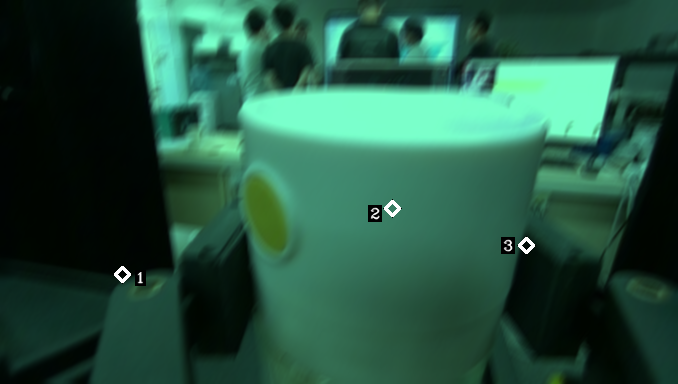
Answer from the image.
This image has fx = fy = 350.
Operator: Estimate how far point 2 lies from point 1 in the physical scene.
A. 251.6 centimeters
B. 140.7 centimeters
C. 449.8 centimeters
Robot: B
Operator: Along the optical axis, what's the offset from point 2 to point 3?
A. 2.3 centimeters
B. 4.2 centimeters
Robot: A
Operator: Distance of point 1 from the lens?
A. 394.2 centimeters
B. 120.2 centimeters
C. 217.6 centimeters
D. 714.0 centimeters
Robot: B
